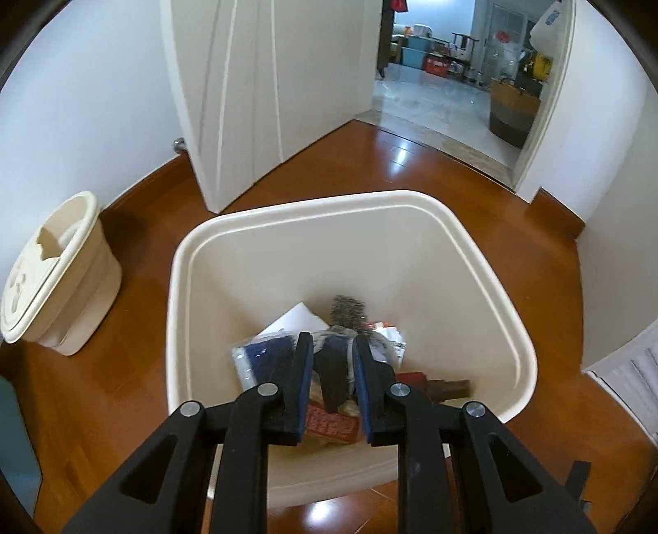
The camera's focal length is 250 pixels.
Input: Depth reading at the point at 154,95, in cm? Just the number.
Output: 43.1
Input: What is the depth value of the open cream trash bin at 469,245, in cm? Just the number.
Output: 18.9
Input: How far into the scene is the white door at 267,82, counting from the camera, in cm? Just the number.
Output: 47.7
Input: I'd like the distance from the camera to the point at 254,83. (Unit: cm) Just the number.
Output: 44.7
